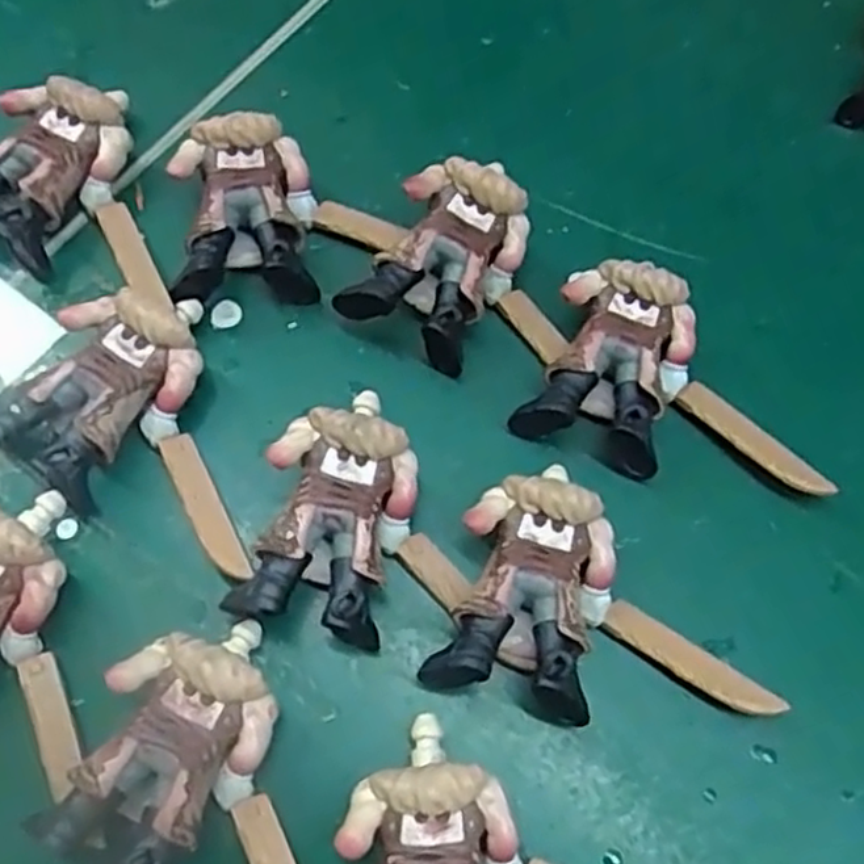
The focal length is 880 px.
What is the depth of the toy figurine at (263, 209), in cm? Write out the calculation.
Endpoints: (197, 121), (197, 320)
Actual size ~ 5.5 cm
Apparent size = 320 - 121 = 199 px
Distance from the camera = focal length * actual size / apparent size = 880 * 5.5 / 199 = 24.3 cm
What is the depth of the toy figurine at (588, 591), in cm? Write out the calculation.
Endpoints: (417, 673), (789, 704)
Actual size ~ 8.8 cm
Apparent size = sqrt((789 - 417)**2 + (704 - 673)**2) = 373 px
Distance from the camera = focal length * actual size / apparent size = 880 * 8.8 / 373 = 20.8 cm
